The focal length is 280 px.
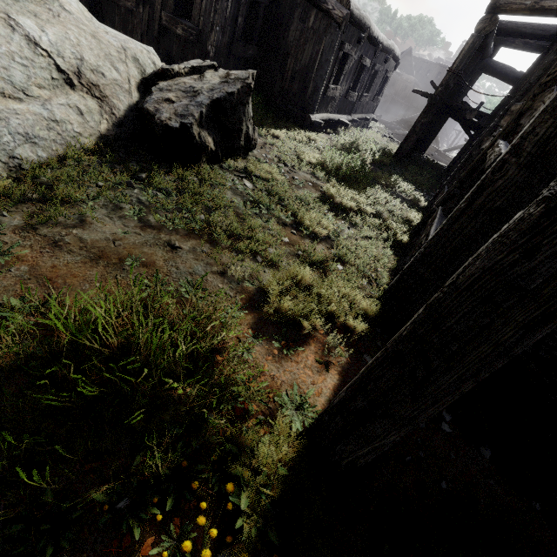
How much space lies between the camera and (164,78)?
509cm

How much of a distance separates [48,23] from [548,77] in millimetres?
6817

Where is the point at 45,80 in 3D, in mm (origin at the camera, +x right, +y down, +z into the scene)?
(-3001, -2552, 3590)

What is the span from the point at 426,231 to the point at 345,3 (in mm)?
7850

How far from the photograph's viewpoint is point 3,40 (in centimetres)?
322

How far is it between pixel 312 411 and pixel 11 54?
5.12 metres

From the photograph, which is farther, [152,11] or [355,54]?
[355,54]

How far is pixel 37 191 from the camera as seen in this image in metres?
2.98

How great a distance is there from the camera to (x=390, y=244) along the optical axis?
5.12m

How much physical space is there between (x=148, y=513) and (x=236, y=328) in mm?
1424

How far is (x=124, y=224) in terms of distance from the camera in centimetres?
314

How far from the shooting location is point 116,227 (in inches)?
121

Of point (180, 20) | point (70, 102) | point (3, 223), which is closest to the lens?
point (3, 223)

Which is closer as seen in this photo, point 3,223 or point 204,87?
point 3,223

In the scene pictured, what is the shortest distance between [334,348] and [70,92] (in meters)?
4.87

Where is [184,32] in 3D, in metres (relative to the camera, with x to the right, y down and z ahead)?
(-2.56, -6.67, 7.56)

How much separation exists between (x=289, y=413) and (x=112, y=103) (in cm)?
511

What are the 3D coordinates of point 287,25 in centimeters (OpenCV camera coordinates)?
(28, -769, 847)

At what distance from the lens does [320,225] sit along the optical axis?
15.4 feet

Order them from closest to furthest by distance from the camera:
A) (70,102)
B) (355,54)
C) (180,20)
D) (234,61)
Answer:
(70,102)
(180,20)
(234,61)
(355,54)

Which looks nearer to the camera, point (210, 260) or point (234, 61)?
point (210, 260)

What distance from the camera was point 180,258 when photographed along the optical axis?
3.06m

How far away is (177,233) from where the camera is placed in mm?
3354
